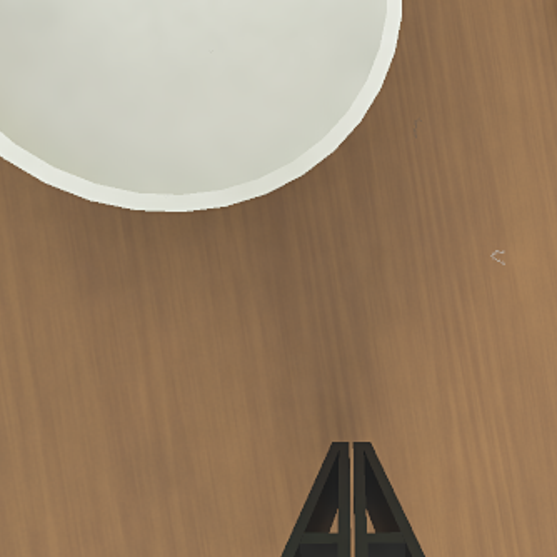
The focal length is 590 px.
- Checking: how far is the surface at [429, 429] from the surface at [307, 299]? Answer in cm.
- 4.3 cm
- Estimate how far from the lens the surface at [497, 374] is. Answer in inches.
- 5.6 in
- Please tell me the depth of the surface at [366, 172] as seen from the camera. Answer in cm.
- 14.0 cm
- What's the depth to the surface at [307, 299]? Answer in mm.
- 139 mm
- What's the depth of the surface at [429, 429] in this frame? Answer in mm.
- 142 mm
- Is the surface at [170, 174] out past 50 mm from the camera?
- yes
